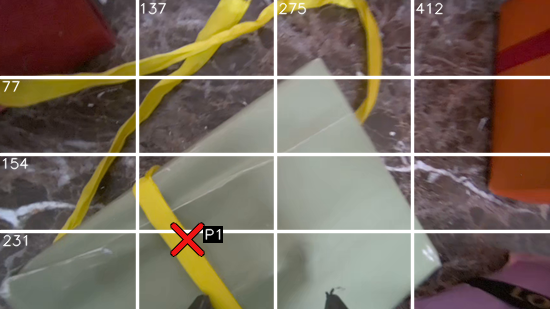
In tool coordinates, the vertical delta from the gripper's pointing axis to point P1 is 26 mm up.
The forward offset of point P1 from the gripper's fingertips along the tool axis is 12 mm.
